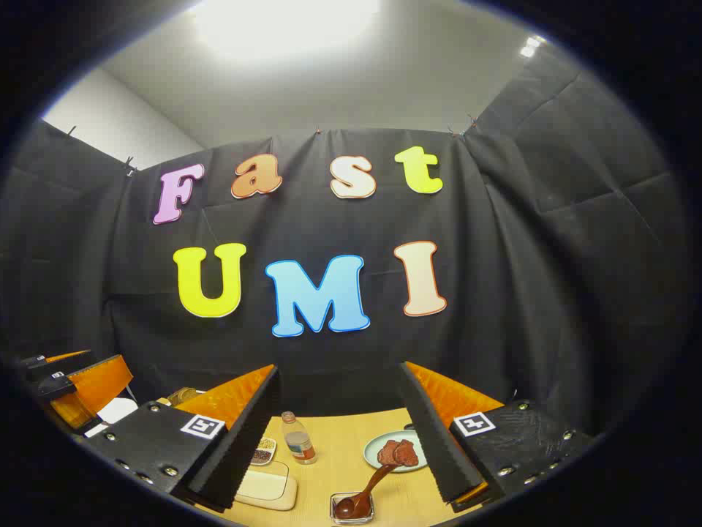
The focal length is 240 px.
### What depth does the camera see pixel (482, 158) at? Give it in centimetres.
94.1 cm

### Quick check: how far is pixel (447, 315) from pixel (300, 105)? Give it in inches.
91.7 in

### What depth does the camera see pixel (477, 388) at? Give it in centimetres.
73.9 cm

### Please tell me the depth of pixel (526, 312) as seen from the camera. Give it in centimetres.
68.7 cm

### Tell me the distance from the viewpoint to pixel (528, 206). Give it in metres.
0.725 m

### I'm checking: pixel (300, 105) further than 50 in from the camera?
Yes

